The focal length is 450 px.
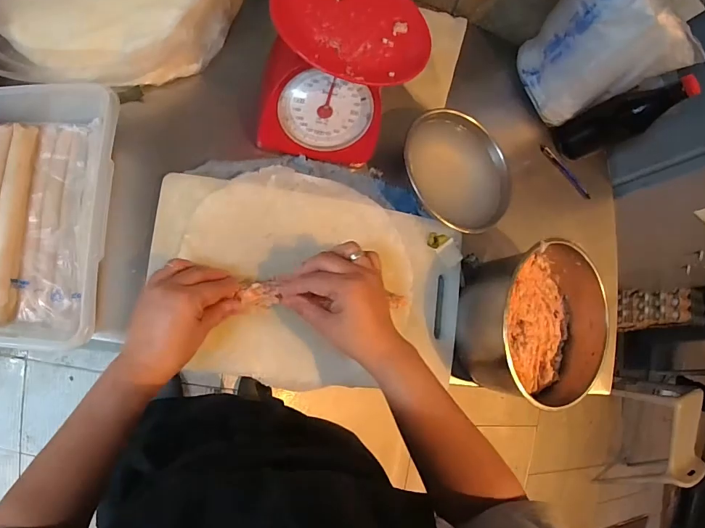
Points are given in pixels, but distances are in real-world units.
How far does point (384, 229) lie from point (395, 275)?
0.185 ft

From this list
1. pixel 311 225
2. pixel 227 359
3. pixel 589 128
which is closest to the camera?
pixel 227 359

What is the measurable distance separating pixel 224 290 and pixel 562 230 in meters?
0.548

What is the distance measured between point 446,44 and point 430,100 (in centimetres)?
13.3

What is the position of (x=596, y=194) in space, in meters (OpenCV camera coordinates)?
(0.459, -0.136, 0.732)

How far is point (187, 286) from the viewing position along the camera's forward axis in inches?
14.49

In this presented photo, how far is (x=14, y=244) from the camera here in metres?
0.361

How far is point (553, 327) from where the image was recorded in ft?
1.882

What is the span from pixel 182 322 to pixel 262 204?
177 millimetres

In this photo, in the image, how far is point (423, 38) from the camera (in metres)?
0.433

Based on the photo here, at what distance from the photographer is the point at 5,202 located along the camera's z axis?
0.351 m

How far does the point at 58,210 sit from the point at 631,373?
2495 mm

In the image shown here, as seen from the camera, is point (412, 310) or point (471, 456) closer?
point (471, 456)

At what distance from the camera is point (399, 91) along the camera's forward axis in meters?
0.601

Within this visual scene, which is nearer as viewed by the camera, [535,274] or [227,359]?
[227,359]

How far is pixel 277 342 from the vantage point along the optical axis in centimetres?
46.7

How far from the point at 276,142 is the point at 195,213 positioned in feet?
0.426

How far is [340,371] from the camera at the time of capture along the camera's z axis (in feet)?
1.583

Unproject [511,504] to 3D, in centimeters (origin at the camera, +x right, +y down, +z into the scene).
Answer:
(16.0, 21.2, 35.2)

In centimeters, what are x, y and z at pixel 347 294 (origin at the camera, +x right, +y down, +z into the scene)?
(-0.4, 2.8, 40.2)

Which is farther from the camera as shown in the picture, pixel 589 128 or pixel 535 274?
pixel 589 128

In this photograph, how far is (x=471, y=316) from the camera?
1.829 feet

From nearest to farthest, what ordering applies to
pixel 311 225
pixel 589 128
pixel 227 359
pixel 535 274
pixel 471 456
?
pixel 471 456 → pixel 227 359 → pixel 311 225 → pixel 535 274 → pixel 589 128
